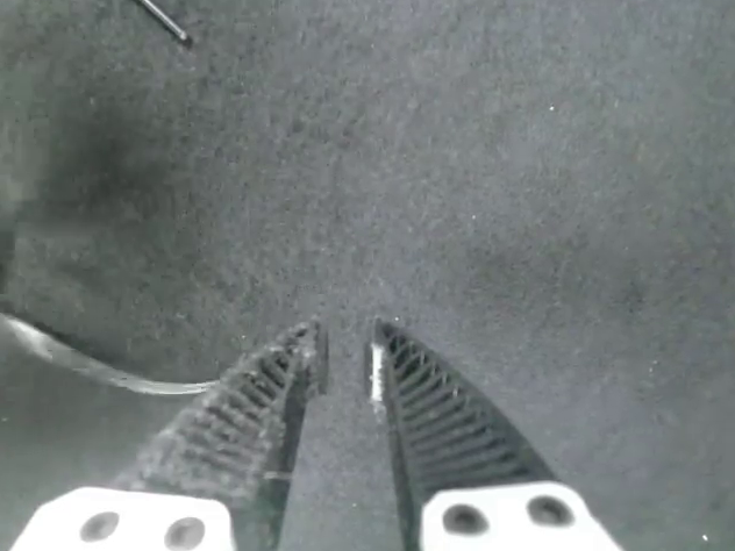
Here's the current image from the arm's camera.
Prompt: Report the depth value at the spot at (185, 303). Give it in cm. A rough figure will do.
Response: 19

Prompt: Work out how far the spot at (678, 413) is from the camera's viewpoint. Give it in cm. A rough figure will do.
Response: 20

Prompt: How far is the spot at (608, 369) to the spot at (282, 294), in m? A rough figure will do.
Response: 0.12

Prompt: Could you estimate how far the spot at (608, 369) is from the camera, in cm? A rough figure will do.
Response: 20

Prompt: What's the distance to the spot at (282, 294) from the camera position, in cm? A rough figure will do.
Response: 19

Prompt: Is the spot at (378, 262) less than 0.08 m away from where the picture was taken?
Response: No

